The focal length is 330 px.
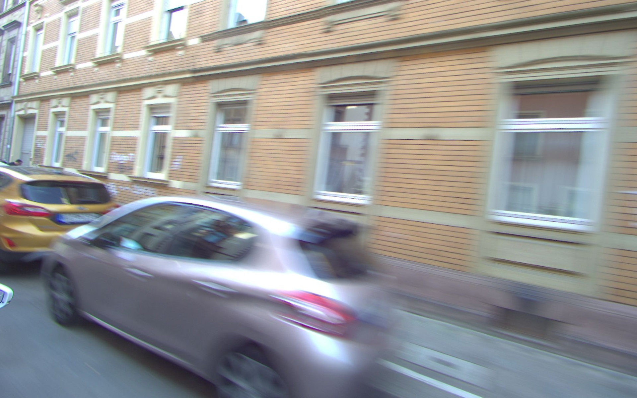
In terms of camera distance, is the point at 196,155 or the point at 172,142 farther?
the point at 172,142

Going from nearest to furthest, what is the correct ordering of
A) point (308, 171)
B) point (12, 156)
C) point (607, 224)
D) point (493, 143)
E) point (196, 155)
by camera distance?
point (607, 224)
point (493, 143)
point (308, 171)
point (196, 155)
point (12, 156)

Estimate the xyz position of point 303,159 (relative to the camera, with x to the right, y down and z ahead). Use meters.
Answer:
(-0.32, -0.92, 6.42)

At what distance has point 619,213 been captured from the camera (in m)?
3.99

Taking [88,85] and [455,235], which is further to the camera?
[88,85]

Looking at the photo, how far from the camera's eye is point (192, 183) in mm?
8030

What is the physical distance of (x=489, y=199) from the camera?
4762 millimetres

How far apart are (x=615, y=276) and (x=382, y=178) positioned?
128 inches

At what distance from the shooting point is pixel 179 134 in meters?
8.42

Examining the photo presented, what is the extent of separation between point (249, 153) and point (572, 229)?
5.85m

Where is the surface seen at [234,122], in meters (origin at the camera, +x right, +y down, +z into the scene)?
(-2.17, -2.08, 8.33)

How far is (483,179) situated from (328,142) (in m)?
2.96

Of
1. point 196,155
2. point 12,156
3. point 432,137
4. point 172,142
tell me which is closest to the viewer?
point 432,137

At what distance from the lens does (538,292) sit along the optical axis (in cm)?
431

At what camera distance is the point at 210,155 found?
7914mm

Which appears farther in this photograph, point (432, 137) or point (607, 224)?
point (432, 137)

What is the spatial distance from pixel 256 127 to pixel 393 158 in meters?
3.19

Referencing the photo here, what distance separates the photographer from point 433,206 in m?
5.13

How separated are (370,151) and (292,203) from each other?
5.94ft

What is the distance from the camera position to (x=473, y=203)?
4854mm

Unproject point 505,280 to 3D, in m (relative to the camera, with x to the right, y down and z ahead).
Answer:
(2.60, 0.97, 4.58)

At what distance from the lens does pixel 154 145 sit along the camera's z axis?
957 centimetres

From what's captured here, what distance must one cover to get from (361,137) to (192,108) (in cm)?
451
